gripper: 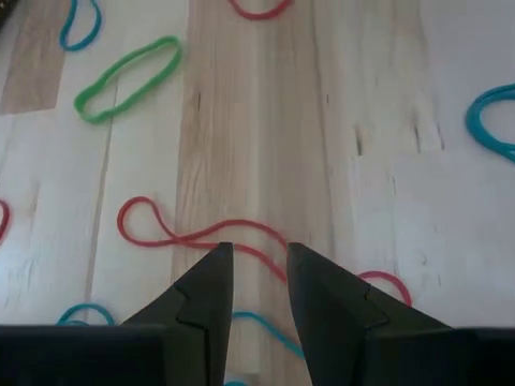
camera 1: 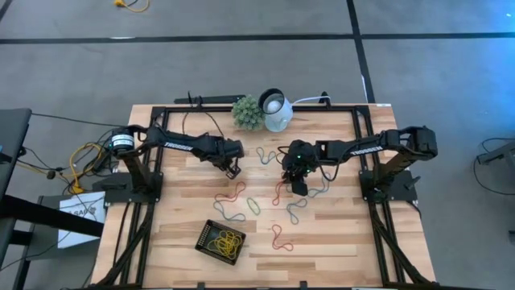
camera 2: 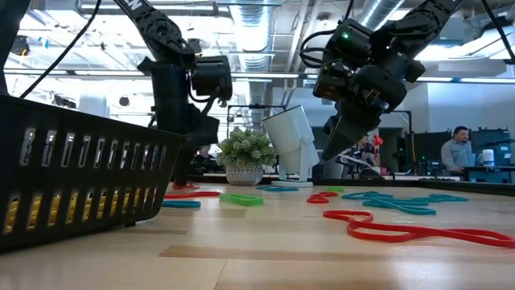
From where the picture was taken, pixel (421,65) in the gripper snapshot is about 7.2 in away.
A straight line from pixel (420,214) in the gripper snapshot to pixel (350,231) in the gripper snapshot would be 1.2 in long.
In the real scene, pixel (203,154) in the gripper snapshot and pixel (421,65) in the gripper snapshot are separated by 4.7 in, point to point.
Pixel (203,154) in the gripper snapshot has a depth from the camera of 7.3 in.
